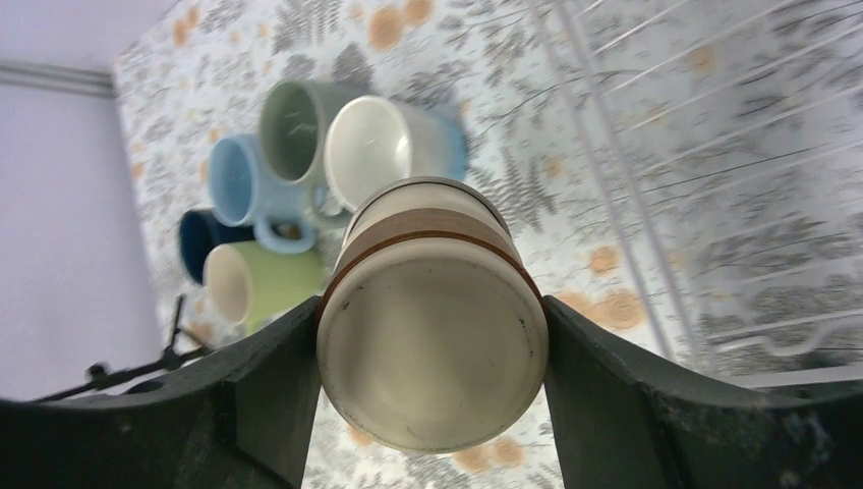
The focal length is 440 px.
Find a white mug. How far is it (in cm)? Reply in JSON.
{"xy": [394, 143], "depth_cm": 41.2}
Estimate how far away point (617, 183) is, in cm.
31.6
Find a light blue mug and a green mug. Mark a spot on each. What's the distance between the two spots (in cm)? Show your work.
Light blue mug: pixel (255, 199), depth ≈ 42.3 cm
Green mug: pixel (259, 280), depth ≈ 42.6 cm
Offset across the image ≈ 7.9 cm
Depth offset = 42.6 − 42.3 = 0.3 cm
Total distance = √(offset across the image² + depth offset²) = √(7.9² + 0.3²) = 7.9 cm
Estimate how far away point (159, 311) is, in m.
0.767
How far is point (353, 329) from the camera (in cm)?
11.8
